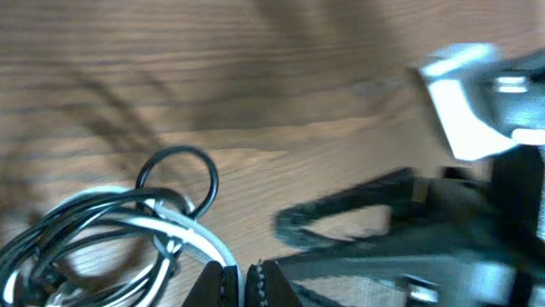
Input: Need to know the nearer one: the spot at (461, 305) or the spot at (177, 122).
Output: The closer one is the spot at (461, 305).
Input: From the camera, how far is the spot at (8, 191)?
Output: Maybe 0.185m.
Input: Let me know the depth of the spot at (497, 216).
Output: Roughly 0.152m from the viewpoint.
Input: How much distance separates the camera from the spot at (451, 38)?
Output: Somewhere near 0.492m.
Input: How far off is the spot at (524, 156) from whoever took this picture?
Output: Roughly 0.143m from the viewpoint.
